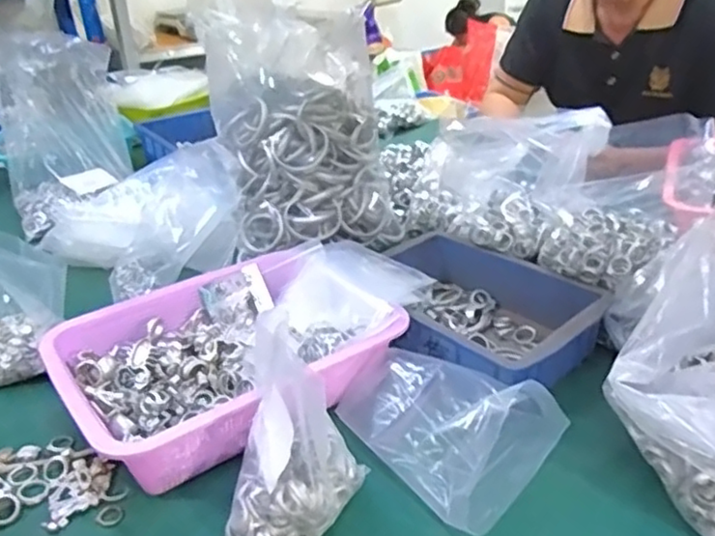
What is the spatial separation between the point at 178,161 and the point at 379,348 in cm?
54.7

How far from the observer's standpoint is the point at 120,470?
1.809ft

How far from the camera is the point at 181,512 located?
0.510 metres

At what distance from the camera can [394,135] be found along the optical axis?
1.373 m

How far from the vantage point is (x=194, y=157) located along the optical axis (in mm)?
991

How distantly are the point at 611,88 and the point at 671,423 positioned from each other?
915 mm

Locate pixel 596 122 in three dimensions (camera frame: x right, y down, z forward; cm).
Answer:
(28.3, -17.3, 75.1)

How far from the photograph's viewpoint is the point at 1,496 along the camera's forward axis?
20.24 inches

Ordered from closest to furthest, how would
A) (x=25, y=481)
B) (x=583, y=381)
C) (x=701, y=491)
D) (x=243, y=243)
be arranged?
(x=701, y=491)
(x=25, y=481)
(x=583, y=381)
(x=243, y=243)

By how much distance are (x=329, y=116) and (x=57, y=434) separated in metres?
0.454

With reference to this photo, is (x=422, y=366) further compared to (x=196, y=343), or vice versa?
(x=196, y=343)

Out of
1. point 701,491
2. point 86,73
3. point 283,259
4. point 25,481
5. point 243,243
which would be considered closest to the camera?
point 701,491

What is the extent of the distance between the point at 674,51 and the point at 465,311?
68.5 cm

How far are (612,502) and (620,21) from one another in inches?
35.70

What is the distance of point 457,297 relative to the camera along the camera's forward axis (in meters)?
0.755

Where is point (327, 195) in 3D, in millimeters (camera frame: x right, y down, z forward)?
(-38, -89, 777)

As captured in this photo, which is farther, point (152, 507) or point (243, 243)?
point (243, 243)

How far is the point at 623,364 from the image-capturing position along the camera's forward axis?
0.478 m

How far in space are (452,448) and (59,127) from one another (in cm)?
93.6

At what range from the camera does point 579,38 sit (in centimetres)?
118.2

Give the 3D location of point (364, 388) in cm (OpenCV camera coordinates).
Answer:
(0.7, 11.3, 59.6)

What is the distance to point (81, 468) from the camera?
54.4cm

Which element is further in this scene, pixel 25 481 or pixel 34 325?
pixel 34 325
